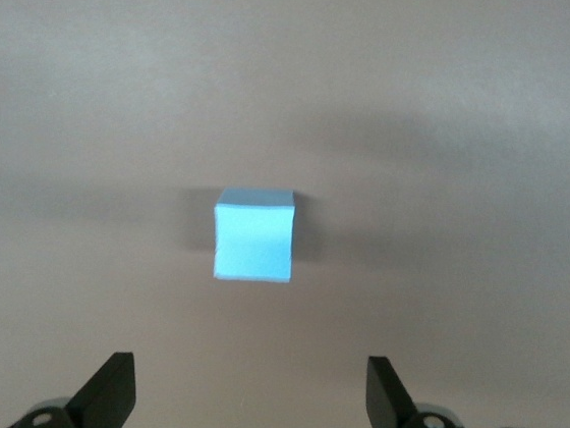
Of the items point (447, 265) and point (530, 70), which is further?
point (447, 265)

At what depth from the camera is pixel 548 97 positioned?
12.94 inches

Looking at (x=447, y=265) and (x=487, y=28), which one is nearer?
(x=487, y=28)

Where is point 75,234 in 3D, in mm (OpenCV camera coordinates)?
(-188, 19, 348)

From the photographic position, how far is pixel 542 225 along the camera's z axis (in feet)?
1.173

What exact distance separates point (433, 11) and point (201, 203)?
0.240 m

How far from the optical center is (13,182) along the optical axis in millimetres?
334

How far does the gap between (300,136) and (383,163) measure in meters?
0.074

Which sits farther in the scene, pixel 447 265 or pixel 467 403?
pixel 467 403

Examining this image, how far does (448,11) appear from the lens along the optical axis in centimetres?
31.0

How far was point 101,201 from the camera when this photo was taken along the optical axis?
34.1 cm

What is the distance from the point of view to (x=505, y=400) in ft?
1.335

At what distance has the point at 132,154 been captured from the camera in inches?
13.04

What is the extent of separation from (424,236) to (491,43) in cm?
16.4

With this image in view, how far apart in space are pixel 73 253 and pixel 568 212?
447mm

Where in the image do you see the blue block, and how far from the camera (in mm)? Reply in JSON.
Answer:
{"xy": [253, 235], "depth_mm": 295}

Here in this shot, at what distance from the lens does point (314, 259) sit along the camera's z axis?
0.360m

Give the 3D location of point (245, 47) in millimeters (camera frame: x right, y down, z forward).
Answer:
(-31, -130, 312)
